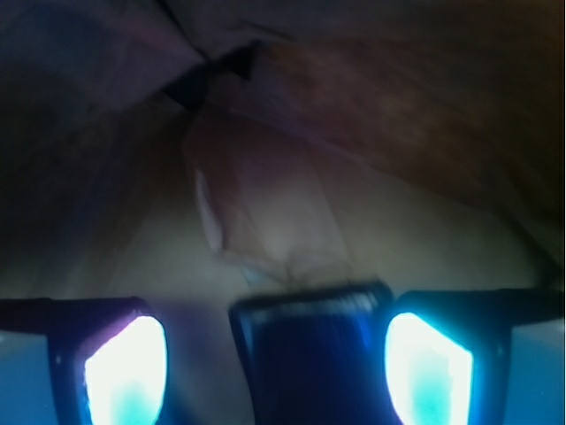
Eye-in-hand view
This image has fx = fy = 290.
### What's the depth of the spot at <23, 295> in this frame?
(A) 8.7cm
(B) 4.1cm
(A) 8.7cm

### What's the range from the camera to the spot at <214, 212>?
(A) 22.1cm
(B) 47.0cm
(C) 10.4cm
(C) 10.4cm

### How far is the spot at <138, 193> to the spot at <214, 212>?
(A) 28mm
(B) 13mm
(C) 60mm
(A) 28mm

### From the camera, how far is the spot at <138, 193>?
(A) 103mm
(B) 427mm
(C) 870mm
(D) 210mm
(A) 103mm

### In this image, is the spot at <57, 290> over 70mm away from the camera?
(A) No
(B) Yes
(B) Yes

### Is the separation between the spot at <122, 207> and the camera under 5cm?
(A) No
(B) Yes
(A) No

